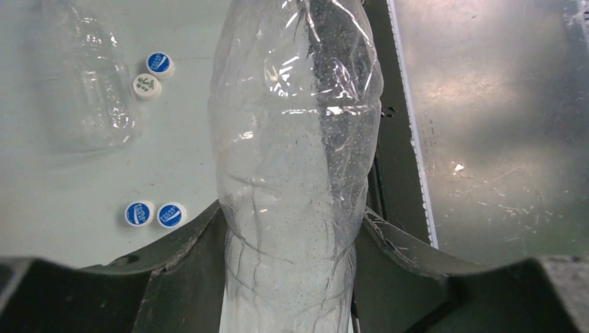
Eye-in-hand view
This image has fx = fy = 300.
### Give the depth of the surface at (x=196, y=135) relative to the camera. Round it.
Around 37 cm

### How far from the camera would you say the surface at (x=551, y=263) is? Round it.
Around 3 cm

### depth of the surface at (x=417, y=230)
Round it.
Around 40 cm

